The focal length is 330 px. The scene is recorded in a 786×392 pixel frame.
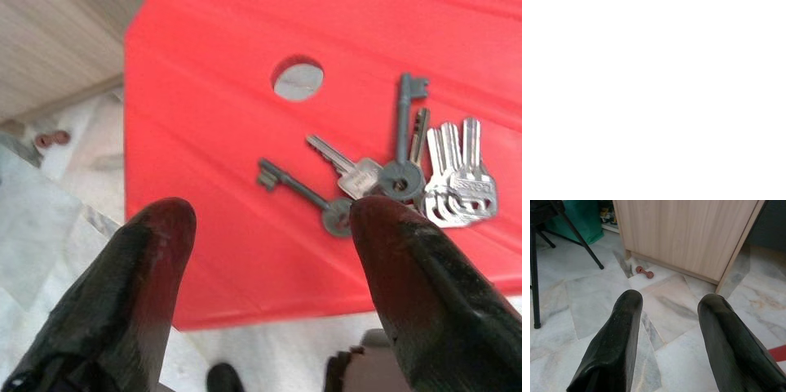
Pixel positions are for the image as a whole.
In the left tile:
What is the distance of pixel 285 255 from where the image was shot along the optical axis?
0.166 metres

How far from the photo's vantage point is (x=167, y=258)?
0.242 ft

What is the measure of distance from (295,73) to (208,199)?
0.093m

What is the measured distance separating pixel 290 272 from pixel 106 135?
33.97 inches

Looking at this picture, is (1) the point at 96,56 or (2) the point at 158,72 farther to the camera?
(1) the point at 96,56

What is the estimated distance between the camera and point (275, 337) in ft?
1.952

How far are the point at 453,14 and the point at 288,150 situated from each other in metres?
0.107

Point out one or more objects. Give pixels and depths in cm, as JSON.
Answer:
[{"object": "keys", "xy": [393, 176], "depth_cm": 15.3}]

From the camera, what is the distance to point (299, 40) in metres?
0.194

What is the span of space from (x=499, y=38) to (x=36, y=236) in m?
1.066

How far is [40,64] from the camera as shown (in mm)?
729

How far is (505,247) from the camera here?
132 mm

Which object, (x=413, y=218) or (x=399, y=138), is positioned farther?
(x=399, y=138)

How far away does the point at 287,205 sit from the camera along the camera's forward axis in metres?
0.172

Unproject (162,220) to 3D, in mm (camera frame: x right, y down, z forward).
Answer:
(-24, 7, 80)

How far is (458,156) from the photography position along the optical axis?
0.472 ft

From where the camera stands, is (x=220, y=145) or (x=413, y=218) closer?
(x=413, y=218)

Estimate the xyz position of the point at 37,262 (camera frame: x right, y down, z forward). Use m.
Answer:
(-0.596, 0.190, 0.881)
